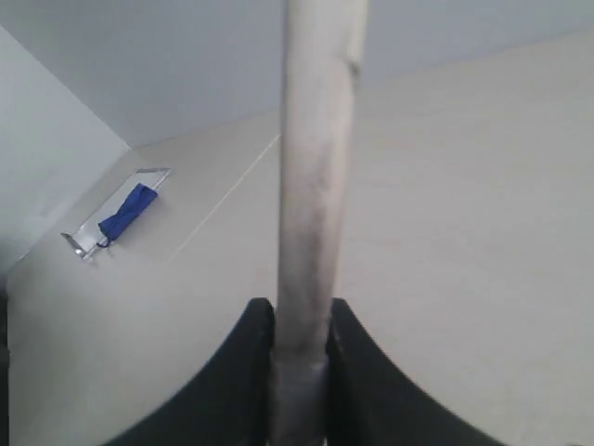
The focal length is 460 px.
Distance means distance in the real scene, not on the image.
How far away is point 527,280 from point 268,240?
30.5cm

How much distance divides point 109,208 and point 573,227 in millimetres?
1052

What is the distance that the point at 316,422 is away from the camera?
0.308ft

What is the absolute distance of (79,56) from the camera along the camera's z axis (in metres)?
1.175

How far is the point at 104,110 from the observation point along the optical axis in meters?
1.382

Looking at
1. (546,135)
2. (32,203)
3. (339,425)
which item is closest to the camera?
(339,425)

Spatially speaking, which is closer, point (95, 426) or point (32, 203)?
point (95, 426)

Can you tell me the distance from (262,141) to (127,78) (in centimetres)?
52.8

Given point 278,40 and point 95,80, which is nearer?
point 278,40

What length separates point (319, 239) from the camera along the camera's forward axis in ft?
0.247

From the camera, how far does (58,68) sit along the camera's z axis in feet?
4.324

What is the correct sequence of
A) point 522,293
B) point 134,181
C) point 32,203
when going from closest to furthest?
1. point 522,293
2. point 134,181
3. point 32,203

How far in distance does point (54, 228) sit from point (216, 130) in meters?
0.688

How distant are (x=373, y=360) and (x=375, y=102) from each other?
1.866 feet

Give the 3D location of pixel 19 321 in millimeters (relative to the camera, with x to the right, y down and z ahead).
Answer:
(-565, 240, 947)

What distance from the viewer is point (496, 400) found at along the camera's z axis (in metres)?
0.244

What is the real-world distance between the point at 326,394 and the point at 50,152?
1503mm

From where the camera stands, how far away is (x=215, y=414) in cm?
6.8

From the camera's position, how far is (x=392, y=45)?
60.2cm

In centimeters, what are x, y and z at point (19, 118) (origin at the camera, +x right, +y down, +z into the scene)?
(-79.6, -24.8, 133.0)

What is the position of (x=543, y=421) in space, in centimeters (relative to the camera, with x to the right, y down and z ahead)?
(11.9, 10.4, 22.2)

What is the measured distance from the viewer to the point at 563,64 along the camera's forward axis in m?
0.423

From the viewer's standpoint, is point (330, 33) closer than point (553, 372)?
Yes
